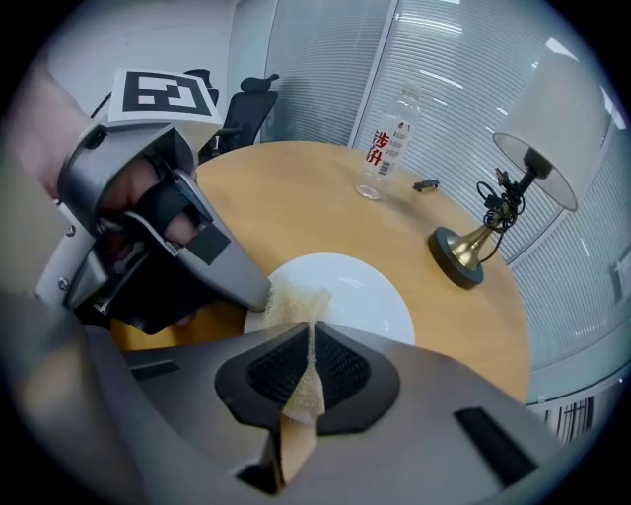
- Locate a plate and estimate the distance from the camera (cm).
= (367,293), 14.6 cm
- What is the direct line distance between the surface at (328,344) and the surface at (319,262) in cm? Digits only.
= 8.5
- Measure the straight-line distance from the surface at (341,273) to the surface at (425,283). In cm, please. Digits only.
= 13.1
